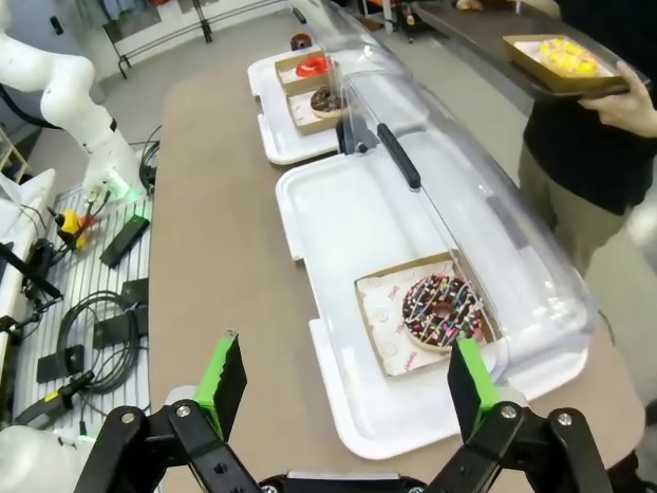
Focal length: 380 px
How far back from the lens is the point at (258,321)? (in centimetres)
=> 50.1
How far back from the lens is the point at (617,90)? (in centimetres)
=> 33.4
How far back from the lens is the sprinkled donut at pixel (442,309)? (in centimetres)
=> 42.1
